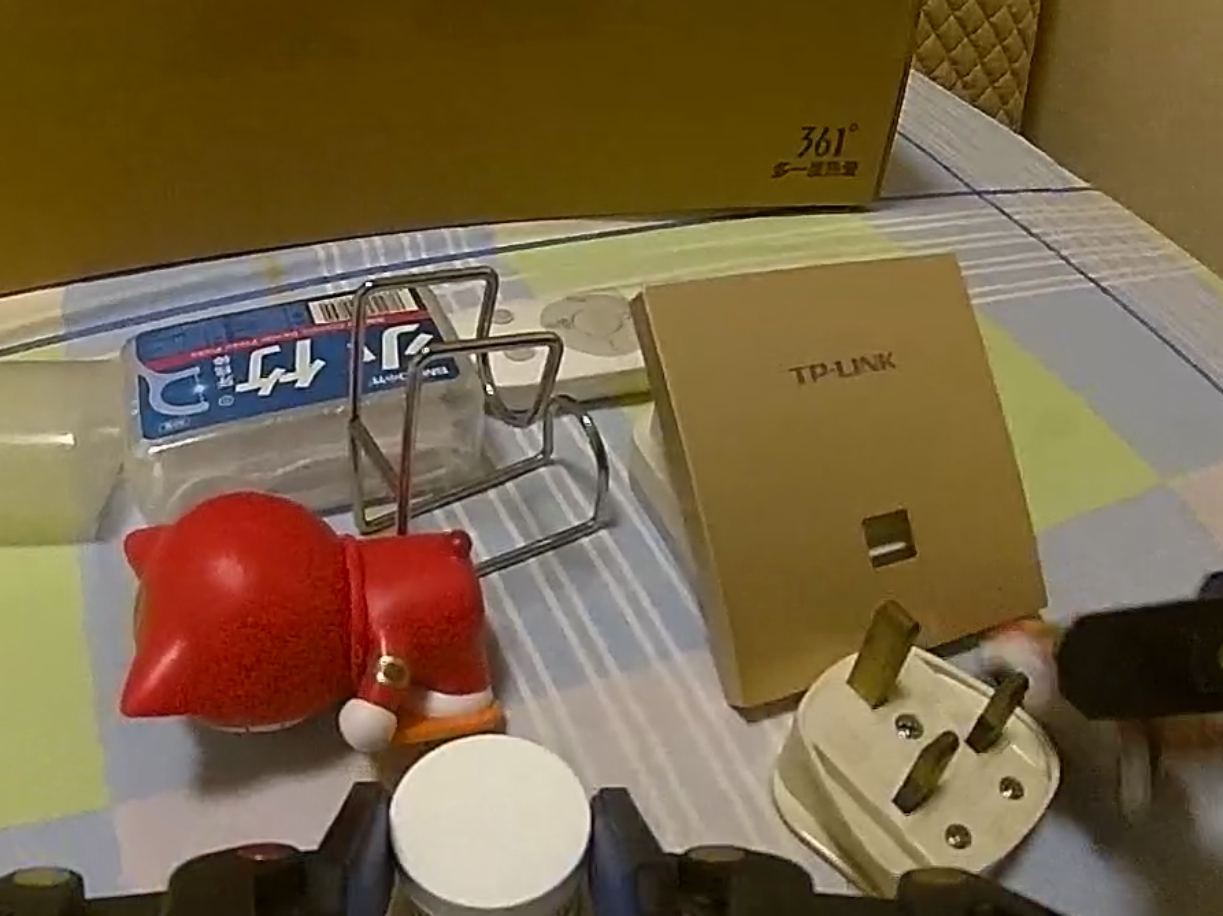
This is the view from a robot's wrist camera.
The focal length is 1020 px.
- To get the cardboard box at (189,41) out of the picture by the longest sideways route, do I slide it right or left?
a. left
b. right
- b
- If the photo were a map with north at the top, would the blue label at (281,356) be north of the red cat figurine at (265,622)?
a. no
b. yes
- b
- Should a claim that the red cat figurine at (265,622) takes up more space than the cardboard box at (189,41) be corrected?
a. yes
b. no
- a
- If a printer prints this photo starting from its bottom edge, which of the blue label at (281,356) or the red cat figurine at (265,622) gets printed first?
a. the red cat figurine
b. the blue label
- a
